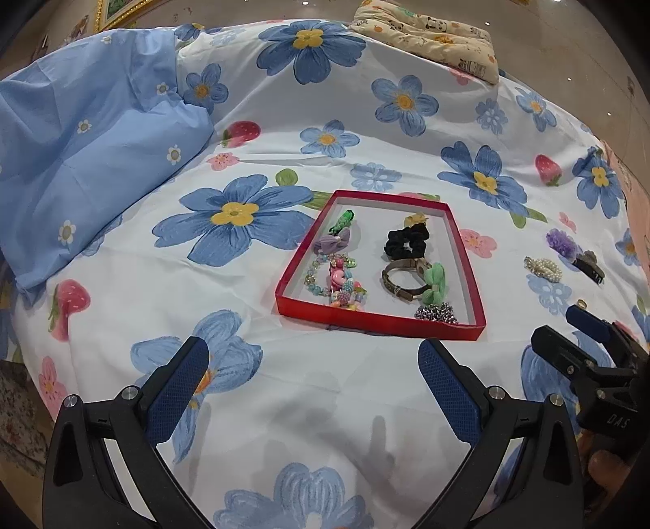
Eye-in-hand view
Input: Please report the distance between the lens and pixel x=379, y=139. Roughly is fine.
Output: The depth is 56 centimetres.
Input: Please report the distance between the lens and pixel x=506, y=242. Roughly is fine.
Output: The depth is 35 centimetres.
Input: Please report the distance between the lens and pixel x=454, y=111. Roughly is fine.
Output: The depth is 50 centimetres.
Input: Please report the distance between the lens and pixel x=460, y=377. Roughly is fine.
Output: The depth is 7 centimetres.
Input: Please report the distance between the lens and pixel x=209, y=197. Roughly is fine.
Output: The depth is 45 centimetres.
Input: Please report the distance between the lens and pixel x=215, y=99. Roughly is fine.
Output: The depth is 57 centimetres.
